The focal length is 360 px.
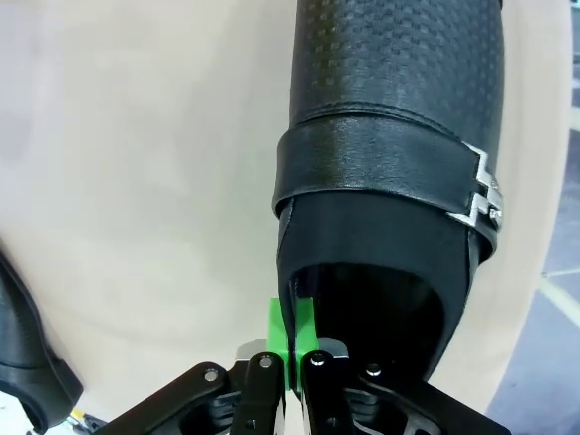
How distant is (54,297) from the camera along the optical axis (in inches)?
12.65

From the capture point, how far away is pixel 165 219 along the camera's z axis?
9.09 inches

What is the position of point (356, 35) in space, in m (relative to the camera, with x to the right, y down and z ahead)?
(0.019, -0.052, 0.094)

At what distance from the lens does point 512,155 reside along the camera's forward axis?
0.159 m

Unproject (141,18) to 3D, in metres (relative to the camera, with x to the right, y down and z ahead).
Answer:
(-0.083, -0.112, 0.170)

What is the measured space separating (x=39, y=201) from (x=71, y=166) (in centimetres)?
6.5

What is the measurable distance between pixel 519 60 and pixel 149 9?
0.635 ft

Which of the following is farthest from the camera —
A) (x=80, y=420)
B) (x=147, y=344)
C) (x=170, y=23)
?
(x=80, y=420)

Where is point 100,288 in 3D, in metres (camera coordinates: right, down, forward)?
(-0.168, 0.063, 0.287)

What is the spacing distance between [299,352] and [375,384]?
2.8cm

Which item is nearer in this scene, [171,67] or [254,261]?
[171,67]

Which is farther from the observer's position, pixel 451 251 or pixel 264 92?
pixel 264 92

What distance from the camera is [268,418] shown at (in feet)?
0.263

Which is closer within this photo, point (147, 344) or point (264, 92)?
point (264, 92)

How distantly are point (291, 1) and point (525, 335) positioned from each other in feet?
5.062

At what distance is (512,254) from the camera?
0.183 meters

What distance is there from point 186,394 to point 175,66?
6.43 inches

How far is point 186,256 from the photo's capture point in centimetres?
24.1

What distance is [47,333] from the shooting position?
0.370 metres

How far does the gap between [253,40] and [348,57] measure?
0.090 m

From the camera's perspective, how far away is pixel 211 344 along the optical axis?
28.1 cm

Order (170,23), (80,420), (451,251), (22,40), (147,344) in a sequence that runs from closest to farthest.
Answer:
(451,251) → (170,23) → (22,40) → (147,344) → (80,420)

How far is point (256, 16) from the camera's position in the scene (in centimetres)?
15.9
